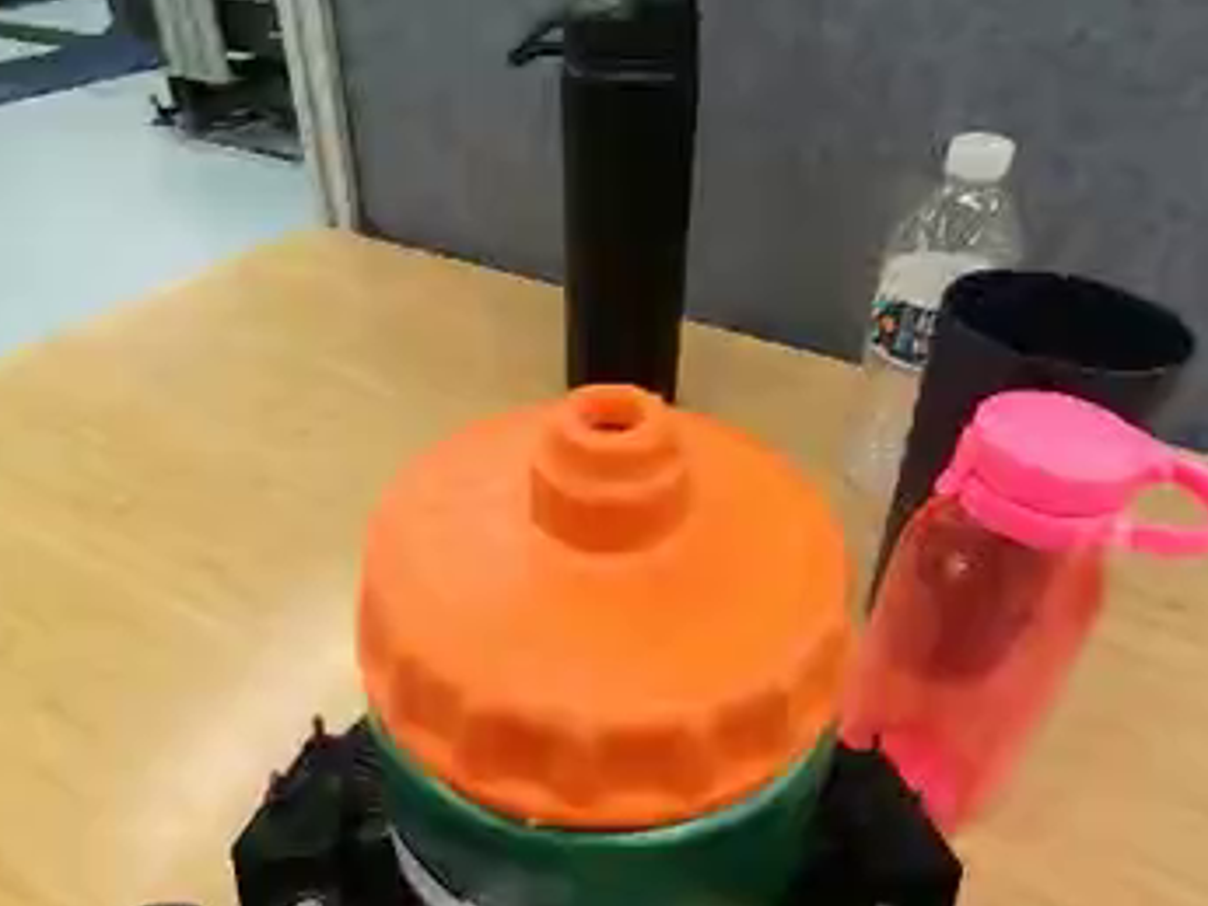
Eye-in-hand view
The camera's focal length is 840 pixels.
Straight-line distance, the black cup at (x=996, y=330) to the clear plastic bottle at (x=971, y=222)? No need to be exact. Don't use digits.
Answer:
eight centimetres
